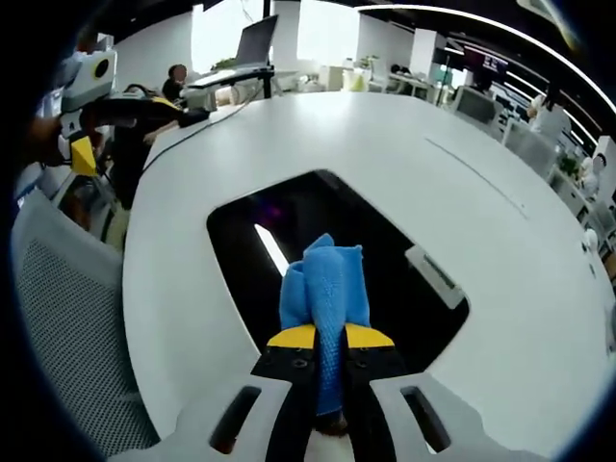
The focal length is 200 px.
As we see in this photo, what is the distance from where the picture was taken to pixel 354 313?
0.11 metres

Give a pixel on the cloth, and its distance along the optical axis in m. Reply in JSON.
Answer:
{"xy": [325, 289], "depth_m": 0.115}

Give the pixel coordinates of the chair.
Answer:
(67, 327)

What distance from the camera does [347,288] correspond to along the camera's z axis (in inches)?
4.90

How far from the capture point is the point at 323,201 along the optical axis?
0.682 ft

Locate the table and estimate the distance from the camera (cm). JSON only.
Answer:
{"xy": [385, 154], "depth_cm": 29.9}

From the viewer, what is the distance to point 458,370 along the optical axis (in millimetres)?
105

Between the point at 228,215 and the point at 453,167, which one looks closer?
the point at 228,215

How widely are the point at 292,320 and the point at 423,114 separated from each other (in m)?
0.76

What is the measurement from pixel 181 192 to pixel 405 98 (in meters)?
0.98

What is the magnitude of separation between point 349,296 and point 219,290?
10.2 cm

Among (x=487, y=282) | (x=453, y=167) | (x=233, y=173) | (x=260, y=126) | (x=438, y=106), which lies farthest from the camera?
(x=438, y=106)

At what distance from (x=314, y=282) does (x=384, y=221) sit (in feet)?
0.35

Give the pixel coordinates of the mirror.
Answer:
(327, 260)

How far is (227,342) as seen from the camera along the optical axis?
0.12 meters

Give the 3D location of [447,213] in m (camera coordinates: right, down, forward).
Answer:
(0.156, -0.028, 0.217)

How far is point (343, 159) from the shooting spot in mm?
277

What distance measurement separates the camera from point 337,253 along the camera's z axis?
0.455ft

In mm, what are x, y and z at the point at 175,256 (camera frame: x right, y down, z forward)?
(-141, 20, 161)

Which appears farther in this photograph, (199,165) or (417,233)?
(199,165)

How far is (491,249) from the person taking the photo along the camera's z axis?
0.18 meters
